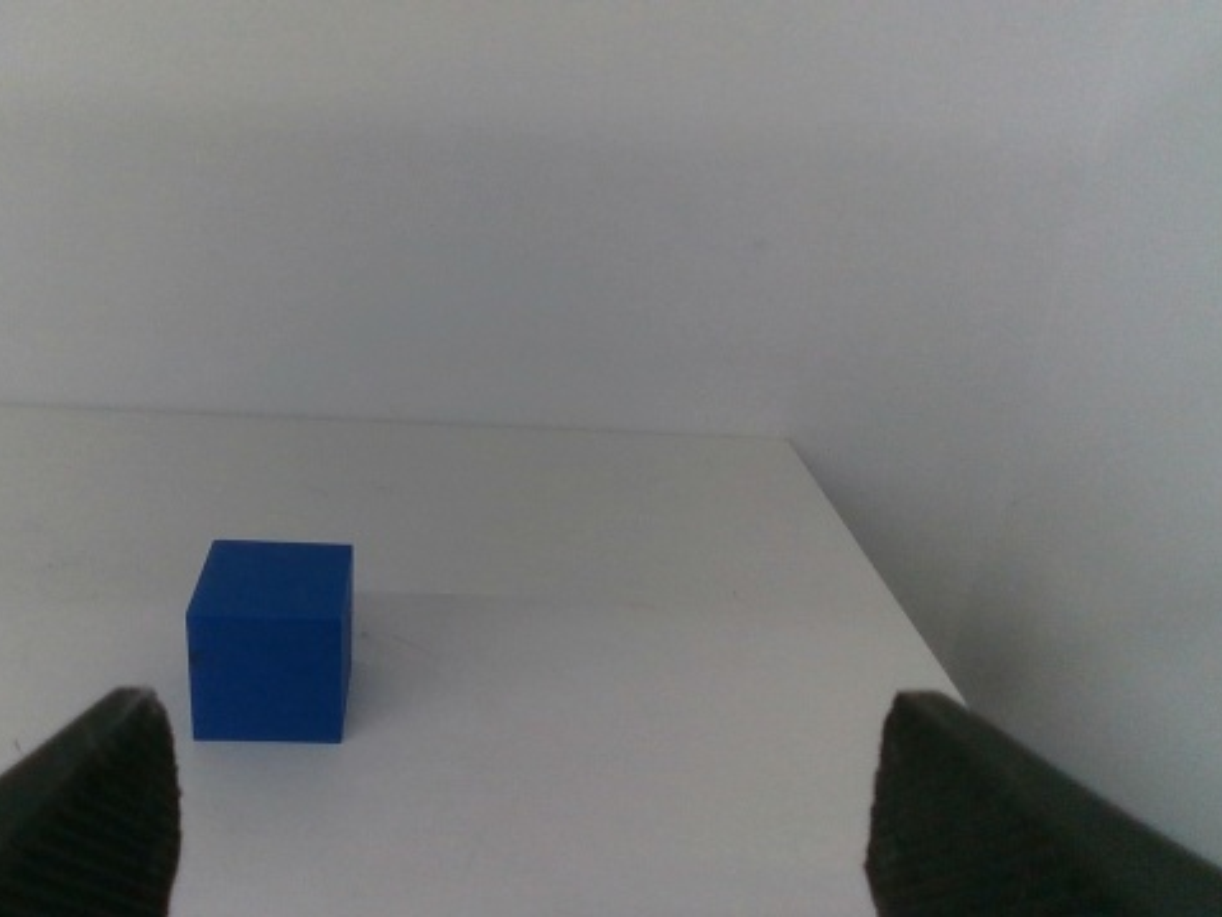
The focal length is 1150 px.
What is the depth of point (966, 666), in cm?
71.1
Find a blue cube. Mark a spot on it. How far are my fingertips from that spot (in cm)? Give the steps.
Where the fingertips would meet: at (524, 775), depth ≈ 11.9 cm
Blue cube: at (271, 610), depth ≈ 37.4 cm
Forward = object depth - fingertip depth = 37.4 - 11.9 = 25.5 cm
Right of the fingertips ≈ -6.7 cm
Down from the fingertips ≈ 1.5 cm
Distance = √(forward² + right² + down²) = √(25.5² + (-6.7)² + 1.5²) = 26.4 cm
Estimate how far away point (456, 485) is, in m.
0.592
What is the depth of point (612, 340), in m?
0.646
